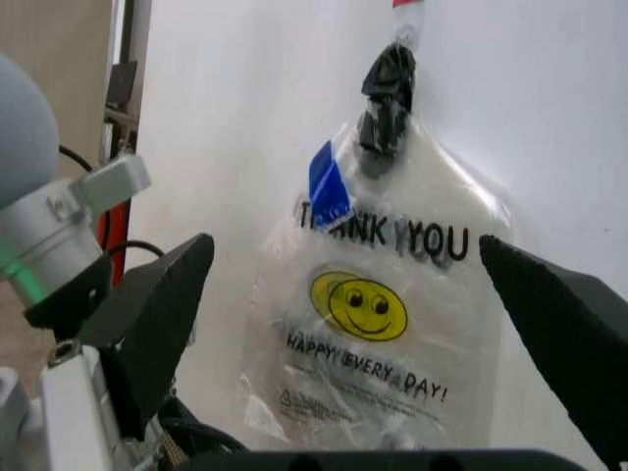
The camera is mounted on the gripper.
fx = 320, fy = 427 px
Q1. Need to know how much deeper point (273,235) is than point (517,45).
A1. 153 mm

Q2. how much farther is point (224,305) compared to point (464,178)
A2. 279 mm

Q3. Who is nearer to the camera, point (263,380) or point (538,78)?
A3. point (538,78)

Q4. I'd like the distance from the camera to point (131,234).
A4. 904 mm

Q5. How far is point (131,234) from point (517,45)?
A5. 938 mm

